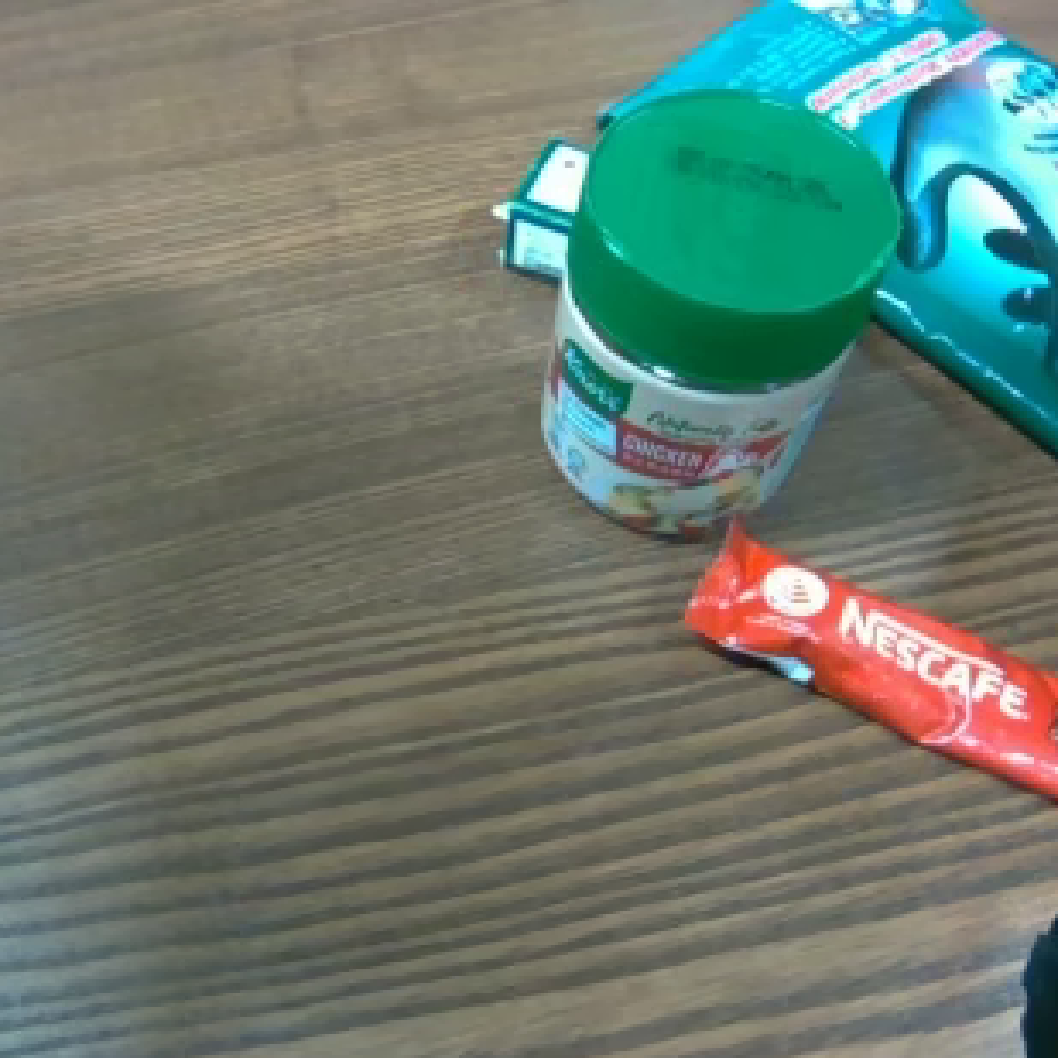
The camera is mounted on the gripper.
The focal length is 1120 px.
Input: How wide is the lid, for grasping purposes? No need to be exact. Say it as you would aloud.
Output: six centimetres
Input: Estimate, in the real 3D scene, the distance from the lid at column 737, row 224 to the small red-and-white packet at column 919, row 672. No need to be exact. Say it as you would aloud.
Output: eleven centimetres
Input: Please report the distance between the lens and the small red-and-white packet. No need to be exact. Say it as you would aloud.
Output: twenty-five centimetres
